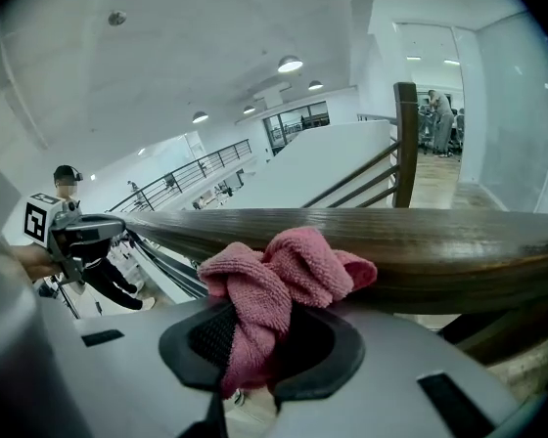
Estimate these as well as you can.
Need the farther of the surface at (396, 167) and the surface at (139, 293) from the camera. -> the surface at (139, 293)
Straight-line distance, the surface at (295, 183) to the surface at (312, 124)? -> ~6.84 meters
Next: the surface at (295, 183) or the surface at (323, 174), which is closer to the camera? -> the surface at (323, 174)
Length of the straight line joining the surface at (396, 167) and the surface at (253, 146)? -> ~8.67 meters
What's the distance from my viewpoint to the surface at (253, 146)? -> ~8.48 meters
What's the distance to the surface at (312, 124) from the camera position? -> ~6.77 meters
